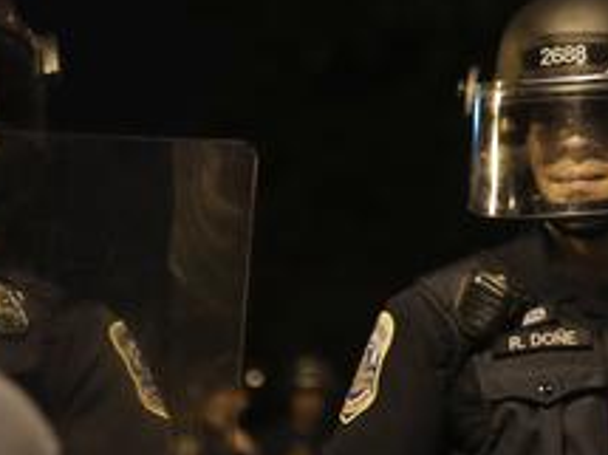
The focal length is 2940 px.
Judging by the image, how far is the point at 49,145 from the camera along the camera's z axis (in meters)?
4.63

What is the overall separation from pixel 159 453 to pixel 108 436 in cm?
8

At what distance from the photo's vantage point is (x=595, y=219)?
5.32m

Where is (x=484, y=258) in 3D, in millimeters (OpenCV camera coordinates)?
(325, 56, 5304)

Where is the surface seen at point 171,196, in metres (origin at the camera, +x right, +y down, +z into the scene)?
(-0.21, -0.05, 4.59)

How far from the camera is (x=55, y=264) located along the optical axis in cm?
460

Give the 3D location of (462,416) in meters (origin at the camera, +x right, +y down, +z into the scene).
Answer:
(0.27, 0.33, 5.10)

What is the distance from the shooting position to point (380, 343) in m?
5.17

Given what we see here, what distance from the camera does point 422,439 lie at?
5.04 metres

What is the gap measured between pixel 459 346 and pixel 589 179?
0.47m

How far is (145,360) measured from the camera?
4.55 m

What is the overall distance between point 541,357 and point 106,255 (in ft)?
2.96

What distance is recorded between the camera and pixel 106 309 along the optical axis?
4.58 m

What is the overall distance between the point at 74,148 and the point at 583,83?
4.10 ft

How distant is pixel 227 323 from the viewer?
4592 mm

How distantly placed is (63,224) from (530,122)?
49.9 inches

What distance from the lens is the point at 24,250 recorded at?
4.59m

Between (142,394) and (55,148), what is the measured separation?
1.37 feet
